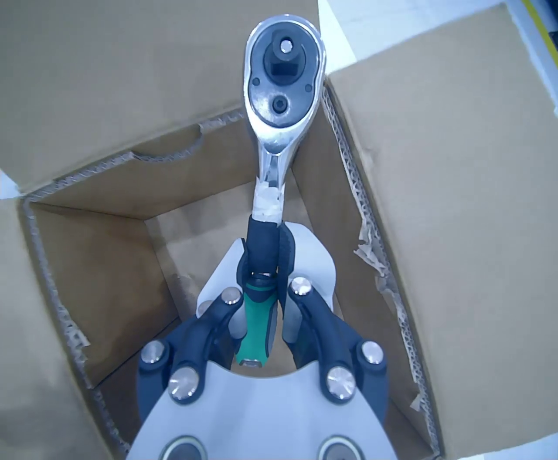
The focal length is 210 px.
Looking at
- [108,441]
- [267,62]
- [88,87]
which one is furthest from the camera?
[108,441]

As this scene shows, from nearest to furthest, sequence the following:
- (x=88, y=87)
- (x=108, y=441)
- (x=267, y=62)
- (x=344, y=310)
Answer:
1. (x=267, y=62)
2. (x=88, y=87)
3. (x=108, y=441)
4. (x=344, y=310)

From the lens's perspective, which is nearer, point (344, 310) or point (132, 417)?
point (132, 417)

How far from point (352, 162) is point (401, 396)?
20.6 centimetres

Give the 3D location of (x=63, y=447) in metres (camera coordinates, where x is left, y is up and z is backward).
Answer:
(0.147, -0.149, -0.127)

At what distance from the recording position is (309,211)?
0.28 metres

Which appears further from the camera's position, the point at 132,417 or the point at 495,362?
the point at 132,417

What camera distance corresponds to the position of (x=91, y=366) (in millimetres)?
151

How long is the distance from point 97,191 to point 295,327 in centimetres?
18.5

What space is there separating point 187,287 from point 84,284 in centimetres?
13.5

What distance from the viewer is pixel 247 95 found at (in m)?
0.09

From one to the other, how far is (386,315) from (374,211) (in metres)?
0.08

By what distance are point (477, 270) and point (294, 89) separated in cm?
15.3

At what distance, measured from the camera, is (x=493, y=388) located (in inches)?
5.12

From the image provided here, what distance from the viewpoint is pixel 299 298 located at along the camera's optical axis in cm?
8.4

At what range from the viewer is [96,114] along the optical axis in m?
0.12

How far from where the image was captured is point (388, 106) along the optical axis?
13.1cm

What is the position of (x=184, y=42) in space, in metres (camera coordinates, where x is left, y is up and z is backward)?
(0.050, 0.107, -0.109)

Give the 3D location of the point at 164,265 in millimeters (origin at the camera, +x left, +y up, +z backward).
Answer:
(153, -46, -295)

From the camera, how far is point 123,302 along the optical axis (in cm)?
21.1

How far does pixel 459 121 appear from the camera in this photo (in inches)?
4.79

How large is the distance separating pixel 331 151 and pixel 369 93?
0.04 meters

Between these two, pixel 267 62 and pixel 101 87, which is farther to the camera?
pixel 101 87
